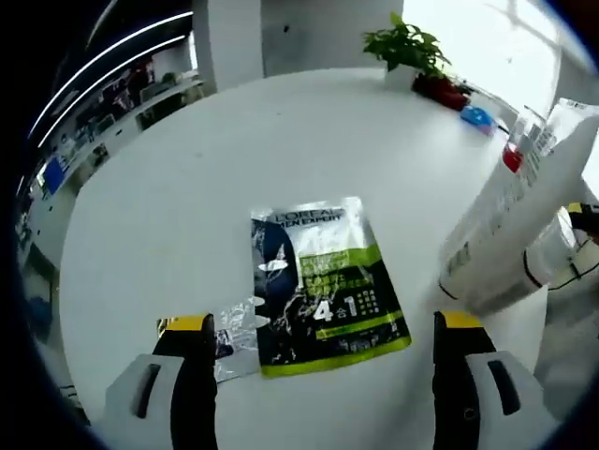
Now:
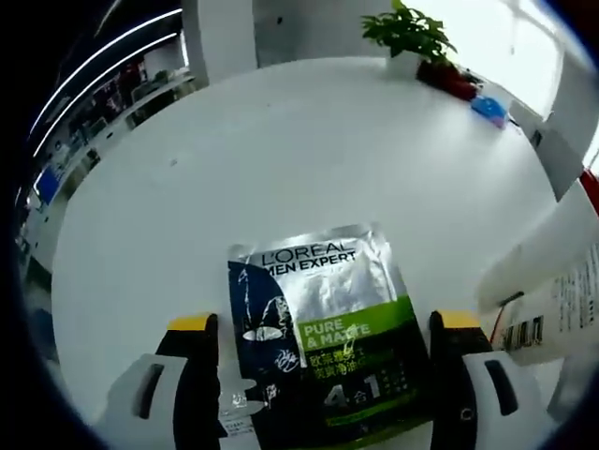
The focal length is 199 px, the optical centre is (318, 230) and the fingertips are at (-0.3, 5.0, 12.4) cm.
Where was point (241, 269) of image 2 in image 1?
[260, 225]
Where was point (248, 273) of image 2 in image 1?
[265, 227]
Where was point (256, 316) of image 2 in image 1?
[268, 255]
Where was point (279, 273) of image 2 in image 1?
[287, 226]
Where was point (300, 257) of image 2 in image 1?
[303, 217]
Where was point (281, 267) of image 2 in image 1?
[289, 222]
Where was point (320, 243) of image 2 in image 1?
[316, 209]
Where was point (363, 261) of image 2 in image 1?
[346, 221]
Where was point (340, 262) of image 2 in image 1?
[330, 220]
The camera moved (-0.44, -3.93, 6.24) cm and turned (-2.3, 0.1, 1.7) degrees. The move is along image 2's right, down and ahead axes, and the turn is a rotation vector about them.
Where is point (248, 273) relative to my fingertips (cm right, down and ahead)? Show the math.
Same point in image 1: (265, 227)
Lens distortion: small
Corrected for the turn = (265, 227) rotated by (2.3, -0.1, -1.7) degrees = (264, 221)
Parallax in y = 221 − 273 = -52 px
Pixels from centre = 221 − 230 = -9 px
Depth = (focal length × move down − pixels from centre × move ahead) / parallax = (199 × (-3.93) − (-9) × 6.24) / (-52) = (-782.07 − (-56.16)) / (-52) = -725.91 / (-52) = 14.0 cm
Right of the camera ≈ -5.2 cm
Down from the camera ≈ 3.2 cm
From the fingertips = (right, down, depth) − fingertips = (-5.2, 3.2, 14.0) − (-0.3, 5.0, 12.4) = (-4.9, -1.8, 1.6) cm
Between the fingers? no
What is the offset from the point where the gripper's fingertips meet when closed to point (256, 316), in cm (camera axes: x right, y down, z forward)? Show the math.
Same point in image 1: (268, 255)
Lens distortion: too large to triangulate
Depth ≈ 11.4 cm
Right of the camera ≈ -3.9 cm
Down from the camera ≈ 5.5 cm
From the fingertips = (right, down, depth) − fingertips = (-3.9, 5.5, 11.4) − (-0.3, 5.0, 12.4) = (-3.6, 0.5, -1.0) cm
Between the fingers? maybe
